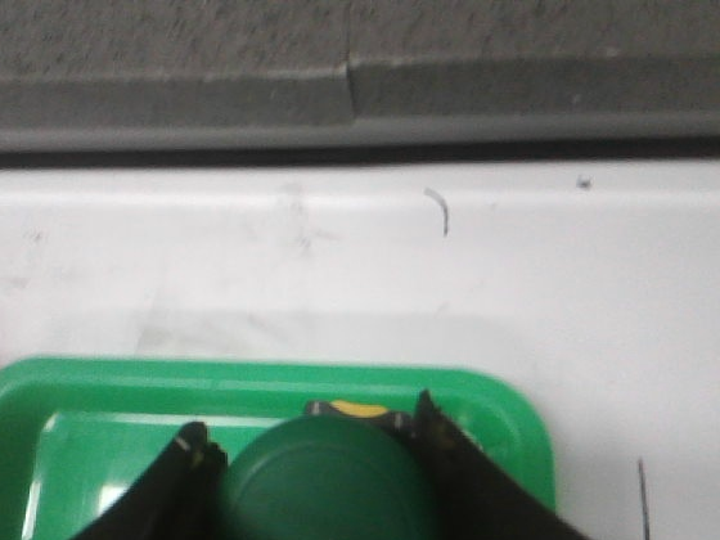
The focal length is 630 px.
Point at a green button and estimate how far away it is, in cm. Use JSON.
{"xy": [327, 517], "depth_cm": 8.7}
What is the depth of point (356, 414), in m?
0.111
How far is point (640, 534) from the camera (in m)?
0.266
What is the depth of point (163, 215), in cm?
34.5
